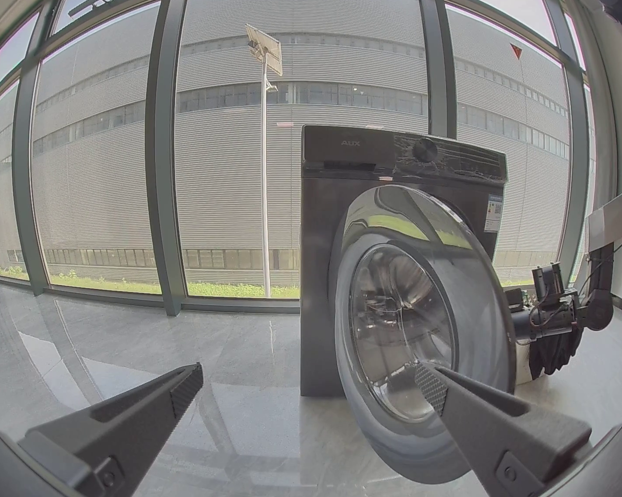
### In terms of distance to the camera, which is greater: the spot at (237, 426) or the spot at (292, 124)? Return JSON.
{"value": "spot at (292, 124)"}

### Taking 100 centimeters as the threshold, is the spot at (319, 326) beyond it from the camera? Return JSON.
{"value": false}

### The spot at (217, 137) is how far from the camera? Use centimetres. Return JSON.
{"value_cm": 107.5}

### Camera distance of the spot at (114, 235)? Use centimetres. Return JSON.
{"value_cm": 117.1}

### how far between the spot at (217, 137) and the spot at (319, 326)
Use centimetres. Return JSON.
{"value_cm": 106.5}

